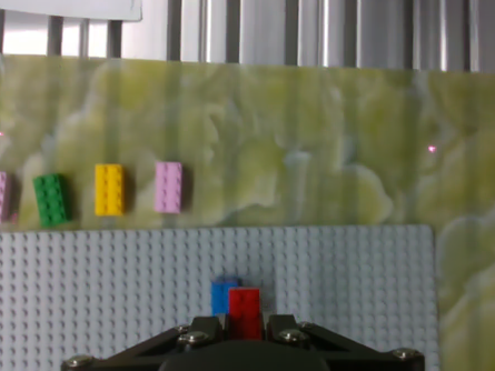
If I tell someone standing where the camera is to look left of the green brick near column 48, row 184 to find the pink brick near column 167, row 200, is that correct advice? No.
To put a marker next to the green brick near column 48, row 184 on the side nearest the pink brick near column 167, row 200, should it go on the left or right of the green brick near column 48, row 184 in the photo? Right.
